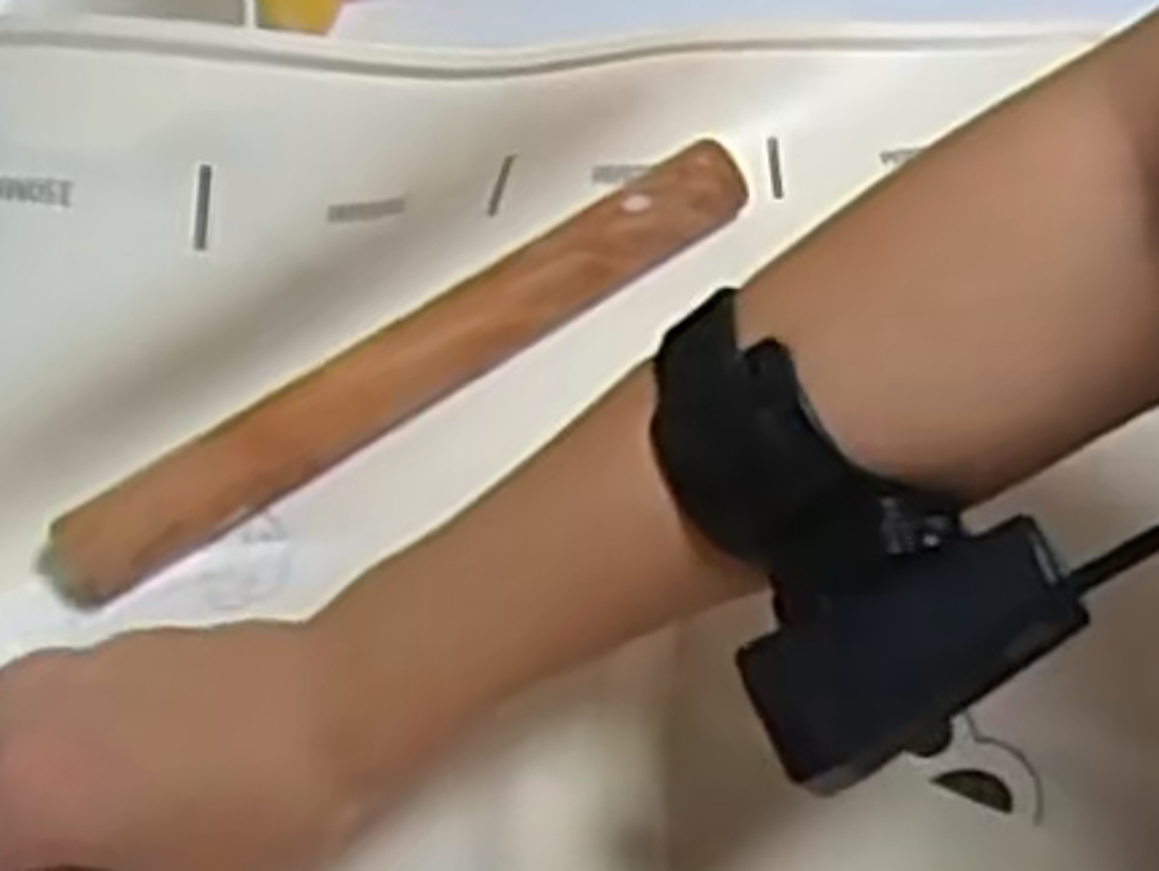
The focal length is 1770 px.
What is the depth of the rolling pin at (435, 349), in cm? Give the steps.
Edges: (48, 583), (740, 168)
True span ≈ 23.7 cm
Span in the image = √((740 - 48)² + (583 - 168)²) = 807 px
Depth = focal length · true span / span in the image = 1770 · 23.7 / 807 = 52.0 cm
